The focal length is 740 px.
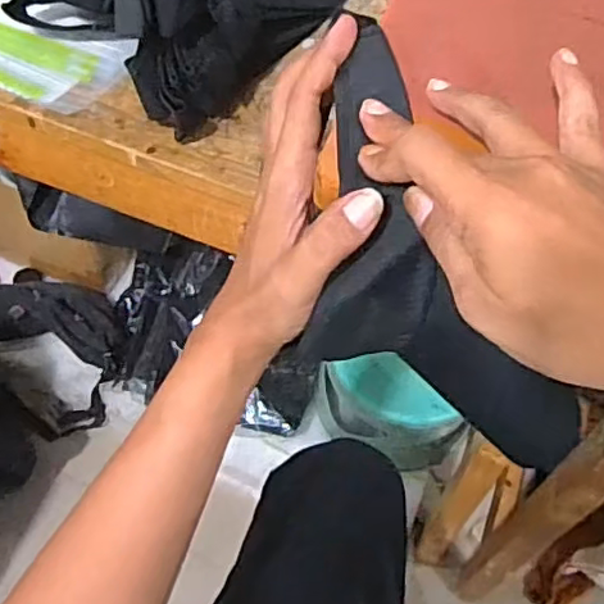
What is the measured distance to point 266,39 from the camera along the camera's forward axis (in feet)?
1.852

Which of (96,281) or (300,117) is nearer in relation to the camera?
(300,117)

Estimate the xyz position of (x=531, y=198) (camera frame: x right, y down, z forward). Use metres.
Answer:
(0.092, -0.042, 0.296)

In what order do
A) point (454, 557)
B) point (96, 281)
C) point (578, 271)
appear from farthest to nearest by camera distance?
point (96, 281), point (454, 557), point (578, 271)

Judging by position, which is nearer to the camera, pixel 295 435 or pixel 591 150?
pixel 591 150

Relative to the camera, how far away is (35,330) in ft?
3.900

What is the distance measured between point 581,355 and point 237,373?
18.9 centimetres

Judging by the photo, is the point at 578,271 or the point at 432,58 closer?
the point at 578,271

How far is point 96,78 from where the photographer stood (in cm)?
59.5

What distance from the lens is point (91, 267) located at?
1250 millimetres

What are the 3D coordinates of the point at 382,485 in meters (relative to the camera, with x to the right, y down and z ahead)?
(0.074, 0.168, 0.695)

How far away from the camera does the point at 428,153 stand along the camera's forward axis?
0.316 meters

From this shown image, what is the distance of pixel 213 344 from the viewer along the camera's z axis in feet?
1.335

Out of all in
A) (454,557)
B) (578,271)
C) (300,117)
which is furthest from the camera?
(454,557)

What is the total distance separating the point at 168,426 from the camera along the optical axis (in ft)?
1.317

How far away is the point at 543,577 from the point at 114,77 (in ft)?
3.078

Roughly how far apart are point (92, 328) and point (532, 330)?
966mm

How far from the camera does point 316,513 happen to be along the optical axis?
67.5 cm

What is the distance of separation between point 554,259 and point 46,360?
41.82 inches

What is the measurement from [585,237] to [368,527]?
0.435m

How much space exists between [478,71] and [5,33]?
423 mm

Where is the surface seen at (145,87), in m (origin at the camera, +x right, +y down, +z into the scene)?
(-0.113, -0.155, 0.527)

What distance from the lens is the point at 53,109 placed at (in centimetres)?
57.2
